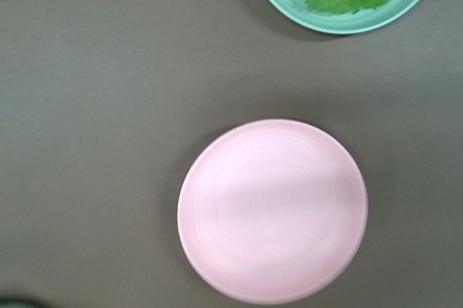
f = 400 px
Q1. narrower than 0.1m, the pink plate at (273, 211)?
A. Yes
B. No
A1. B

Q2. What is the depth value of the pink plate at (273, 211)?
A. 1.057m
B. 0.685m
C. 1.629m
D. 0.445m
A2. D

